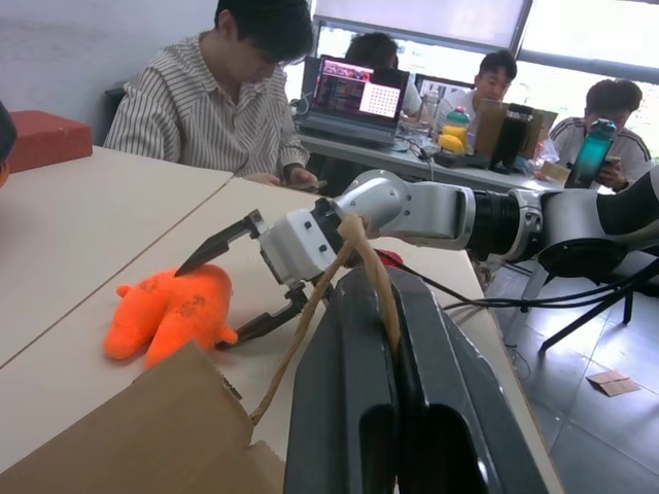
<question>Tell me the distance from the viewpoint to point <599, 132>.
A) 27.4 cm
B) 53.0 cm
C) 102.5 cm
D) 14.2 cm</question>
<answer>C</answer>
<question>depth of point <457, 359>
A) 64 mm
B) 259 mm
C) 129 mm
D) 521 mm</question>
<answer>A</answer>
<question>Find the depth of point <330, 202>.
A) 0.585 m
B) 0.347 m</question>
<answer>B</answer>
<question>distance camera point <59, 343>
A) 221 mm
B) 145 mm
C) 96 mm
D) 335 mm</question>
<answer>D</answer>
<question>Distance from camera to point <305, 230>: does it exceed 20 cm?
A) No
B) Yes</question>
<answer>B</answer>
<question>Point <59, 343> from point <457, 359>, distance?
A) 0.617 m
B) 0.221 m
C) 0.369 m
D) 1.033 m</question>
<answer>C</answer>
